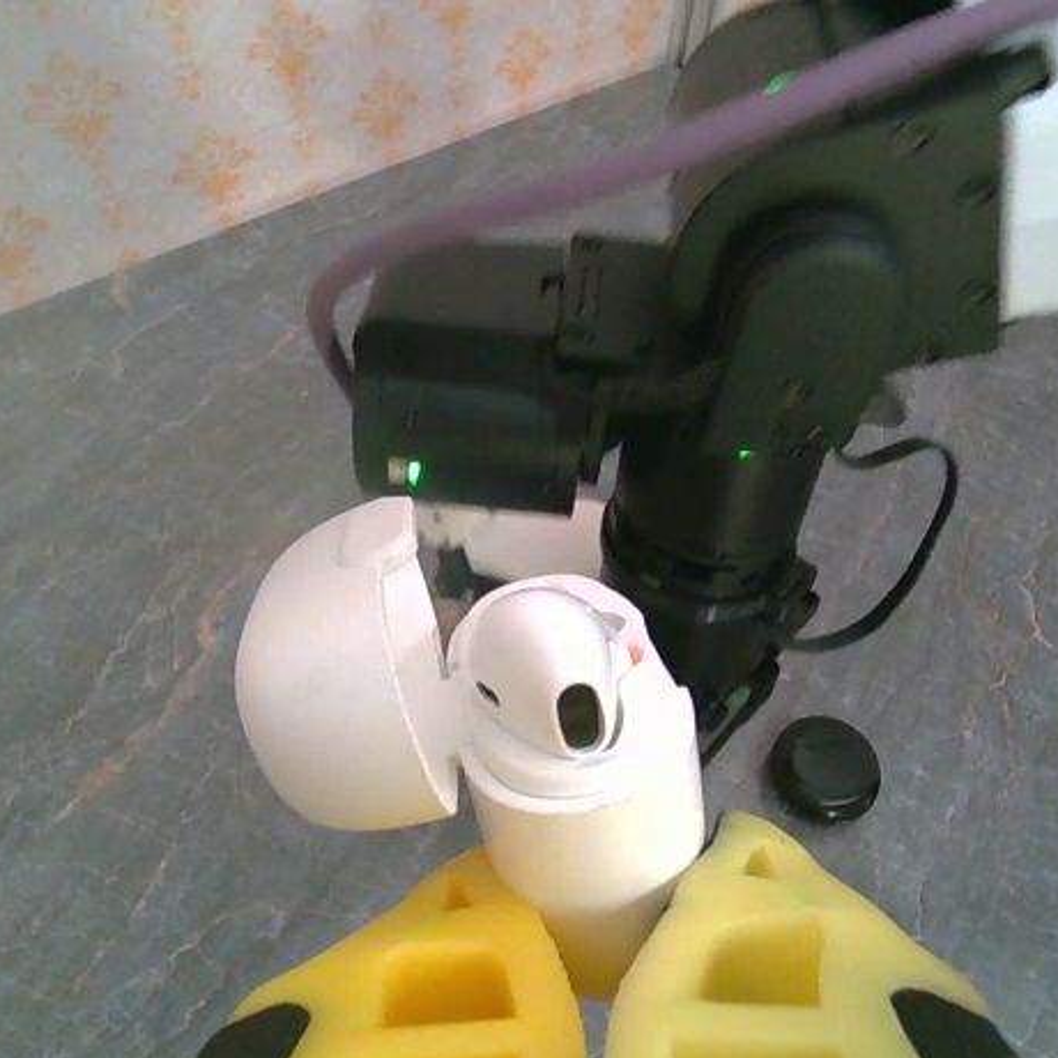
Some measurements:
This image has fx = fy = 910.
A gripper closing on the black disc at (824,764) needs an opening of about 4.8 cm.
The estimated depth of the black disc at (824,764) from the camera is 39.8 cm.
